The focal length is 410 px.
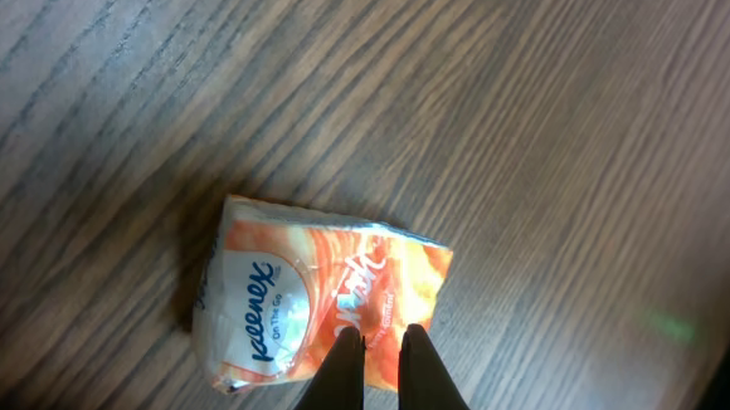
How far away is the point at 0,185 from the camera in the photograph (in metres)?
0.11

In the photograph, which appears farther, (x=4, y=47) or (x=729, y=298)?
(x=729, y=298)

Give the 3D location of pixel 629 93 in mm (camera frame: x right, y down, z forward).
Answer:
(134, -56, 202)

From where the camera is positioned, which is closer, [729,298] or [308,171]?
[308,171]

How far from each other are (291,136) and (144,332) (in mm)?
78

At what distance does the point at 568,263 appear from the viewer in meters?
0.20

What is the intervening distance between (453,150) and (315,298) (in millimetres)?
86

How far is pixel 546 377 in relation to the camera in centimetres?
21.0

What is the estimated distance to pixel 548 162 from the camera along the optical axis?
187mm

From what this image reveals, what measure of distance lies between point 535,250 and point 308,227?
0.12 meters

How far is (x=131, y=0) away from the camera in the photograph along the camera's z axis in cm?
11.6

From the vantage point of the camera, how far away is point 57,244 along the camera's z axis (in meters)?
0.12

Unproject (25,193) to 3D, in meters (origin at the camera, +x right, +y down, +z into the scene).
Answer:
(-0.093, -0.003, 0.113)

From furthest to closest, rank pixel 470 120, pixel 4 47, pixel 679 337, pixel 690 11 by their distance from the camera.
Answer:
pixel 679 337 > pixel 690 11 > pixel 470 120 > pixel 4 47

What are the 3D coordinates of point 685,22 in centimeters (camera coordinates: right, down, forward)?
(17.1, -9.7, 21.1)

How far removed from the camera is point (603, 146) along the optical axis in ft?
0.66

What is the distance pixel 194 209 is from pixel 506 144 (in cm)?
12.7

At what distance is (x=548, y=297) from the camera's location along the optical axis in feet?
0.66

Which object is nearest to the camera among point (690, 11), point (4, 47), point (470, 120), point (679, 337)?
point (4, 47)

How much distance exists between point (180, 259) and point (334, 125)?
0.07 m

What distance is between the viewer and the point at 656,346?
0.810ft

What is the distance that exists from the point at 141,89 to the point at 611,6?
203 millimetres

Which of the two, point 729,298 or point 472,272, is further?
point 729,298
